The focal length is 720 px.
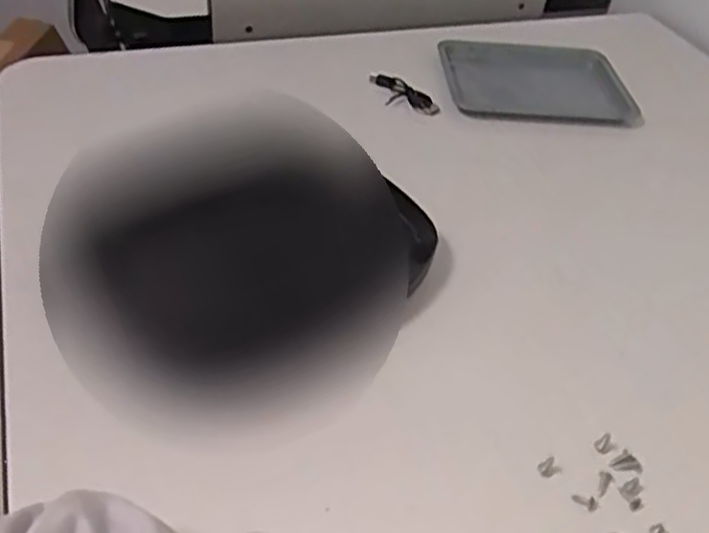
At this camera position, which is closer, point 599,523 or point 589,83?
point 599,523

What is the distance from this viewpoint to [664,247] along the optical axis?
1.665 feet

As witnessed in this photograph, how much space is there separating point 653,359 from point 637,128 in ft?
0.921

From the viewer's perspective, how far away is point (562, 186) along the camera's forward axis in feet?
1.767

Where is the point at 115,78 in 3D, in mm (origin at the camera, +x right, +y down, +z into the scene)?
(-216, -170, 652)

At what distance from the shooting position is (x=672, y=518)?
35.8cm

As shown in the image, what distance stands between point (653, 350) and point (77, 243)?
36.2 centimetres

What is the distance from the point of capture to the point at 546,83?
655mm

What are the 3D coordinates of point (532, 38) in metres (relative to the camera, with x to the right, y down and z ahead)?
(0.176, -0.226, 0.715)

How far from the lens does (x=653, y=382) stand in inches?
16.56

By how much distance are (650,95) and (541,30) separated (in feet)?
0.442

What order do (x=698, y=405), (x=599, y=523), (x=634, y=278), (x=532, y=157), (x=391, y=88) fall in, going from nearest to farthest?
(x=599, y=523) → (x=698, y=405) → (x=634, y=278) → (x=532, y=157) → (x=391, y=88)

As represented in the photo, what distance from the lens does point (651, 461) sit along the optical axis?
1.255 ft

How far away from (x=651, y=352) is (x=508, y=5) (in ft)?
1.684

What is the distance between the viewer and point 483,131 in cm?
60.8

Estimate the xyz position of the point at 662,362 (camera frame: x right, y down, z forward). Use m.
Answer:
(0.184, 0.057, 0.431)

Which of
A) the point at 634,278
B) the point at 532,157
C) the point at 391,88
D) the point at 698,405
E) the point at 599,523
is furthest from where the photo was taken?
the point at 391,88

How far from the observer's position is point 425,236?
462mm

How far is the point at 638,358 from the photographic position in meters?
0.431

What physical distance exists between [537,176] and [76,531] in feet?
1.357

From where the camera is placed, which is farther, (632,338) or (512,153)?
(512,153)
